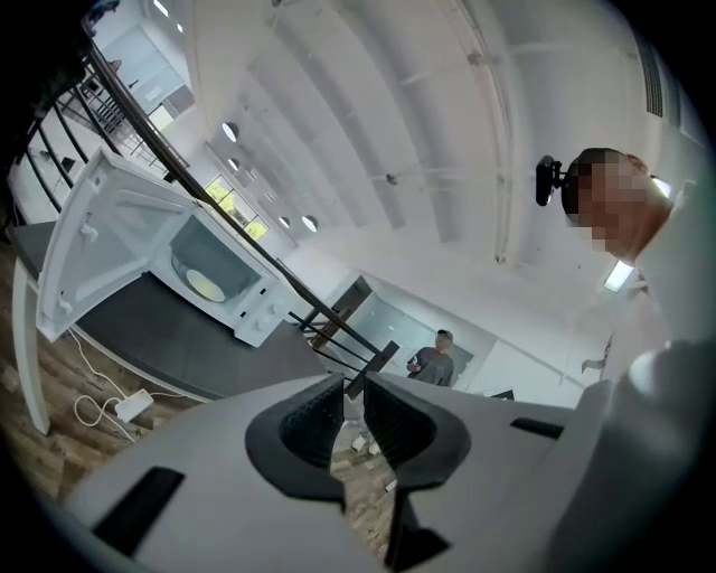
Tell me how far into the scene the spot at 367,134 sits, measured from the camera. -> It's roughly 2.60m from the lens.
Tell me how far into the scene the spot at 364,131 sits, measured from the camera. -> It's roughly 2.58m from the lens.
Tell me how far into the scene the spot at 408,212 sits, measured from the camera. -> It's roughly 3.49m from the lens.
